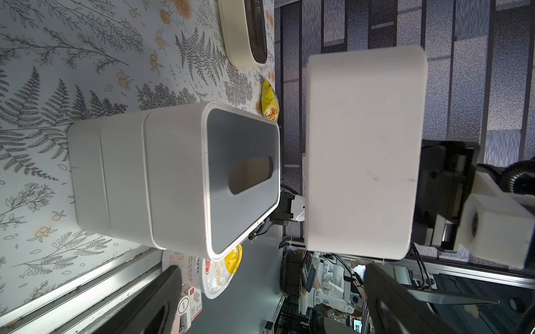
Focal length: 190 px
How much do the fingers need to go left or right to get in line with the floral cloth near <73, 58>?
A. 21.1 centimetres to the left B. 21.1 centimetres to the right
A
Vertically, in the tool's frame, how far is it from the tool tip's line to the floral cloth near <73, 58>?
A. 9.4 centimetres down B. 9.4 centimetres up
B
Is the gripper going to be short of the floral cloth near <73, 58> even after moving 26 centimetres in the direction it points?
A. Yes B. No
B
